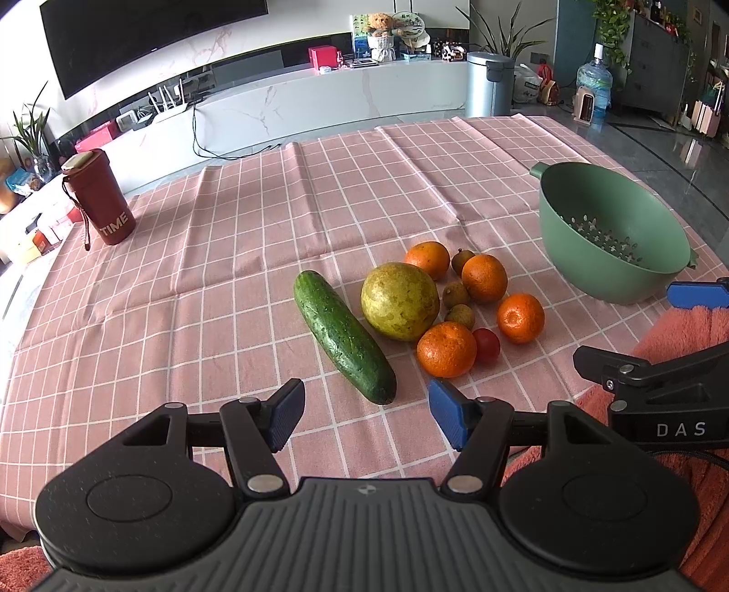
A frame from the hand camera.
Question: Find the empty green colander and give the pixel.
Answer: column 614, row 237

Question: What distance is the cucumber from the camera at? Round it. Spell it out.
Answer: twenty-seven centimetres

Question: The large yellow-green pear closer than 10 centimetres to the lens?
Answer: no

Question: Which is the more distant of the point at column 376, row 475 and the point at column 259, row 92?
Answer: the point at column 259, row 92

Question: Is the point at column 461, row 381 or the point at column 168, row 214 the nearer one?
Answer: the point at column 461, row 381

